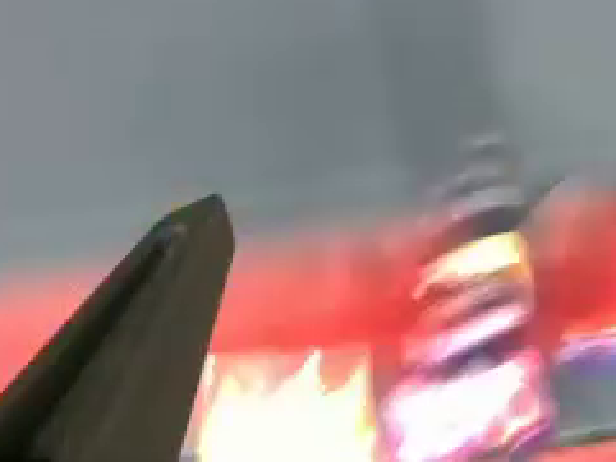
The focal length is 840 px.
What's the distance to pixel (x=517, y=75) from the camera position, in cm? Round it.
approx. 20 centimetres
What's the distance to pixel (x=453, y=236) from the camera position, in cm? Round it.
approx. 19 centimetres
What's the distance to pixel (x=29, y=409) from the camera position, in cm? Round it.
approx. 9 centimetres
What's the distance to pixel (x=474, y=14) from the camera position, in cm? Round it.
approx. 21 centimetres
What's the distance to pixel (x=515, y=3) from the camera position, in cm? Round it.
approx. 21 centimetres
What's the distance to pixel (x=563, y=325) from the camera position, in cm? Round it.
approx. 20 centimetres
